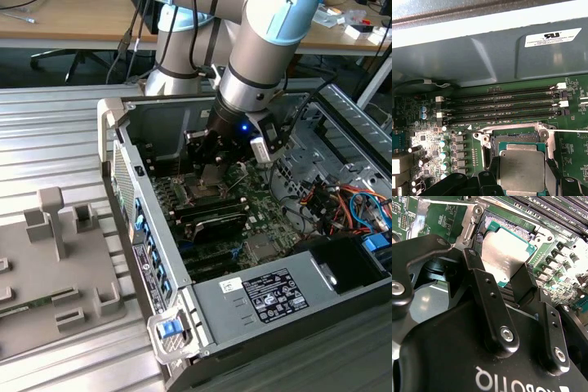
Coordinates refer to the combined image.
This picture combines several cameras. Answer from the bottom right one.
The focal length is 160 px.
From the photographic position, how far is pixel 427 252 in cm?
9.3

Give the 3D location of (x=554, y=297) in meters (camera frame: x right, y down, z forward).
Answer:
(0.094, 0.005, 0.236)

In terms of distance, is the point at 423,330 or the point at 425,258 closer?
the point at 423,330

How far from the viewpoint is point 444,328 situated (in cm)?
6.6

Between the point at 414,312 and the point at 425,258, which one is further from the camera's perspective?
the point at 414,312

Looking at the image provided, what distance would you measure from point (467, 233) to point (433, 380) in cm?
14.7

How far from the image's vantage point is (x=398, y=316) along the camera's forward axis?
0.066 meters

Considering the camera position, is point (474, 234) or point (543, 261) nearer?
point (474, 234)

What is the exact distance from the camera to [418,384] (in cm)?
4.9

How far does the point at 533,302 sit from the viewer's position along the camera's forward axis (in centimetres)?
12.3

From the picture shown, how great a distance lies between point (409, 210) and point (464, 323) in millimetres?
146

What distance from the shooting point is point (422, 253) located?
89 mm

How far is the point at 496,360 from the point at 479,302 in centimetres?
2.9

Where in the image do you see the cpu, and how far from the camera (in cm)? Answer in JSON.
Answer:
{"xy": [506, 249], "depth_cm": 14.6}

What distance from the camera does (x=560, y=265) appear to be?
19.8 cm

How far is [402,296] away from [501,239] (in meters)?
0.101

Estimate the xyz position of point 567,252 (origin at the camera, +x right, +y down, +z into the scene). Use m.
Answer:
(0.088, -0.047, 0.181)

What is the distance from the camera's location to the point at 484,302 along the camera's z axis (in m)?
0.080
